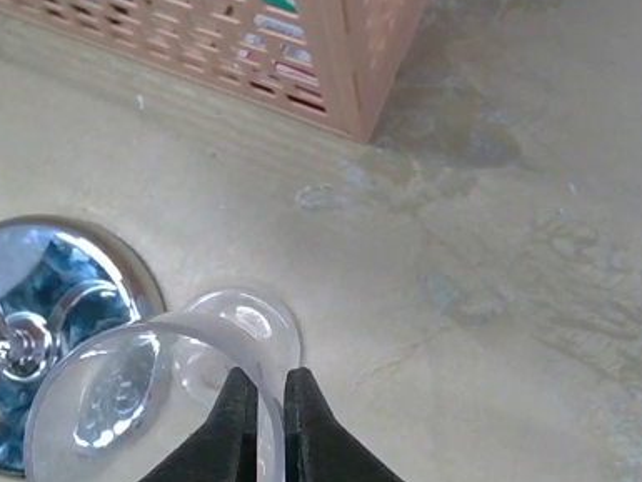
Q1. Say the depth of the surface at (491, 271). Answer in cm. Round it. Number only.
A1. 34

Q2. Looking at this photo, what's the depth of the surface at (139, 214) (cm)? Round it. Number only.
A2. 36

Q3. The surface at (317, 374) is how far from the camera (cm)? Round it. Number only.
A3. 34

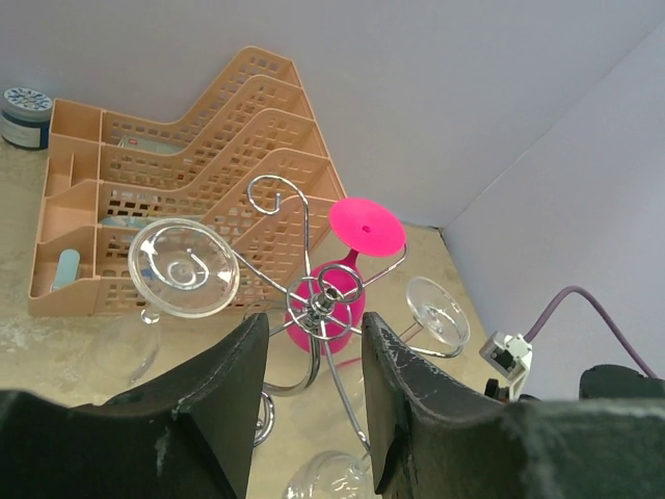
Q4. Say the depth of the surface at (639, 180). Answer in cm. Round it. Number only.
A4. 77

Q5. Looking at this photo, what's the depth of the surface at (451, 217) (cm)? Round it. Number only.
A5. 113

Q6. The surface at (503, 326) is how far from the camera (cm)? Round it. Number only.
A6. 96

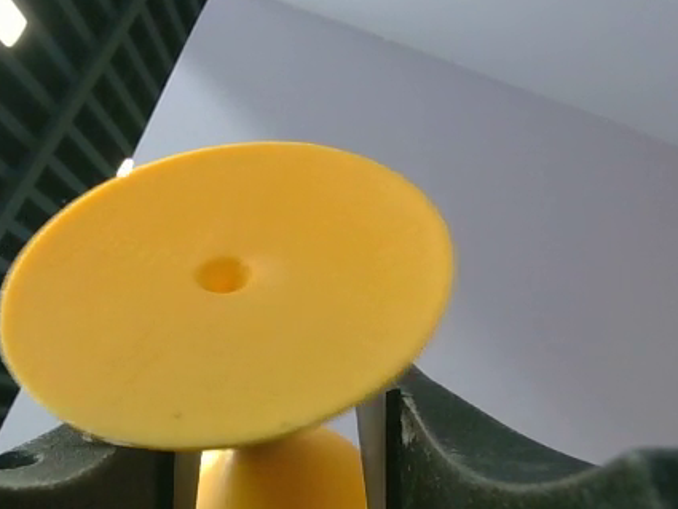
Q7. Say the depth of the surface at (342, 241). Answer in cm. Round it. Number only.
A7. 11

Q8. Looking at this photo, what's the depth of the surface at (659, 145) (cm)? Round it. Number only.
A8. 75

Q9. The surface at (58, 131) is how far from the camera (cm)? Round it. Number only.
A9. 218

